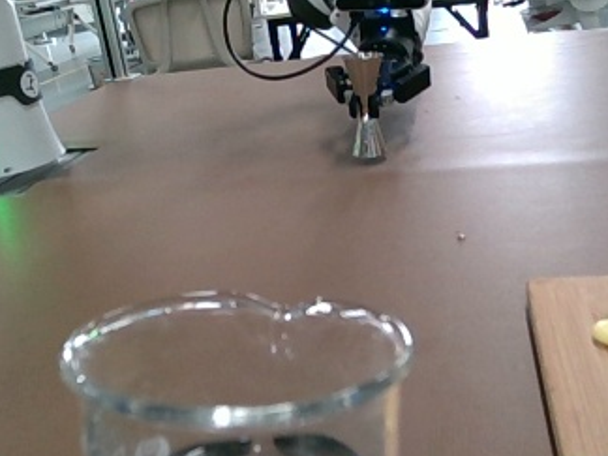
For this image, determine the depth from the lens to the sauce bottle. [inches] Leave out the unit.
no sauce bottle in view
